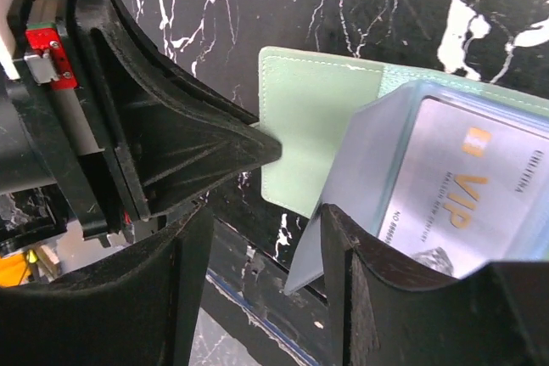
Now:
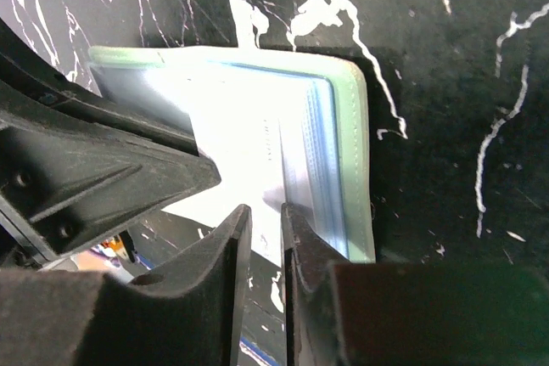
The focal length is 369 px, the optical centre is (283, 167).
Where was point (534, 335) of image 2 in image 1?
on the gripper
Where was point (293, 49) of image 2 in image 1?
[507, 57]
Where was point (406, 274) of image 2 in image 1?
on the gripper
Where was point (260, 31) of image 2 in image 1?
[475, 36]
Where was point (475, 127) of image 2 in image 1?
out of view
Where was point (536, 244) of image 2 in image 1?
out of view
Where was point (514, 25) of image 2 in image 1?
out of view
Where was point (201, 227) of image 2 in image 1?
[289, 212]
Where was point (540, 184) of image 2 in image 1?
out of view
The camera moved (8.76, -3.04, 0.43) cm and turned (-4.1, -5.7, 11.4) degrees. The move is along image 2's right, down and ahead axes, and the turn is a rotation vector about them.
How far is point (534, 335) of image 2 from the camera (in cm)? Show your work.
Match in image 1: it moves with the camera, so can't triangulate
Depth: about 3.0 cm
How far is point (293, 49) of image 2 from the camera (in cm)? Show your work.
Match in image 1: (507, 57)
Lens distortion: small
Without the rotation = (507, 57) rotated by (4.1, 5.7, -11.4) degrees = (536, -32)
Disparity in x = 536 - 293 = 243 px
Pixels from centre = 536 - 283 = 253 px
Depth = (focal length * move right - pixels from centre * move ahead) / disparity = (369 * 8.76 - 253 * 0.43) / 243 = (3232.44 - 108.79) / 243 = 3123.65 / 243 = 12.9 cm
